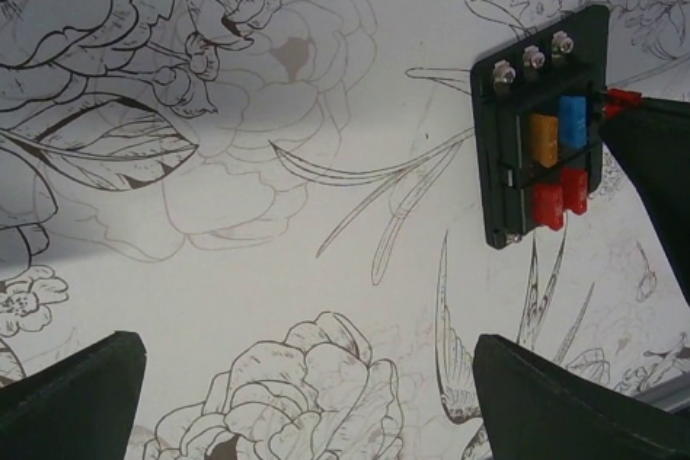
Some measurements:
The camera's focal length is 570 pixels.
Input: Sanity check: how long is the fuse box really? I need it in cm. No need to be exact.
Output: 8
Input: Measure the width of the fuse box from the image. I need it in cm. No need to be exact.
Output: 5
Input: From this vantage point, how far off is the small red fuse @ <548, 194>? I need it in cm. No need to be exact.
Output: 23
